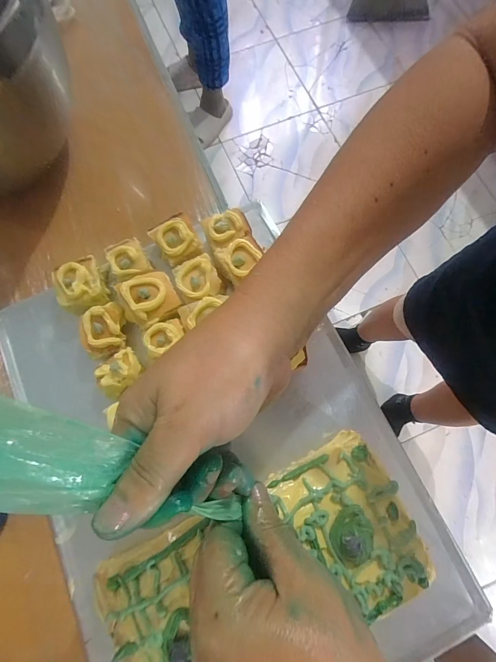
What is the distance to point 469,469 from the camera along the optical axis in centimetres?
97.9

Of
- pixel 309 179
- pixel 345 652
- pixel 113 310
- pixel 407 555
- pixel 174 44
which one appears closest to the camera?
pixel 345 652

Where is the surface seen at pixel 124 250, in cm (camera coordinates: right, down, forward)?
(-9.9, -6.5, 26.5)

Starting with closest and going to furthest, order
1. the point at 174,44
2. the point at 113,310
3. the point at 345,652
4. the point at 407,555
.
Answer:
1. the point at 345,652
2. the point at 407,555
3. the point at 113,310
4. the point at 174,44

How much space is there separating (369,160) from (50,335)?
273mm

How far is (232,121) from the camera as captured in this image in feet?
4.217

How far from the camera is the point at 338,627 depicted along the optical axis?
124mm

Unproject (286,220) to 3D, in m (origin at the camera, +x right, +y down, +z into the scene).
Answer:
(0.136, -0.393, 1.179)

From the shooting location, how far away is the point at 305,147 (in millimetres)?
1260

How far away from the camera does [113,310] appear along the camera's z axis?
260mm

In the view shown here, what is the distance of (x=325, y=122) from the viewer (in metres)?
1.279

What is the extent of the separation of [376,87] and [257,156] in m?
0.567

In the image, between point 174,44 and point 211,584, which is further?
point 174,44

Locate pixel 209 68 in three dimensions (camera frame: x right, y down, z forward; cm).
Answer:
(-12.4, -84.9, 107.5)

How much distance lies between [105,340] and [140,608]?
0.567 feet

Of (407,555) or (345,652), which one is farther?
(407,555)

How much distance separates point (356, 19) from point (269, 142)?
0.733 m

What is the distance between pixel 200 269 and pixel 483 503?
45.34 inches

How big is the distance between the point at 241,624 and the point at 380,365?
0.929 meters

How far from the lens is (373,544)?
0.207 meters

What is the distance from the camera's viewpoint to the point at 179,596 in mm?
195

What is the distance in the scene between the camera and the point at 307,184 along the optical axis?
1.192 metres

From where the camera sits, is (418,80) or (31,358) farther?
(31,358)
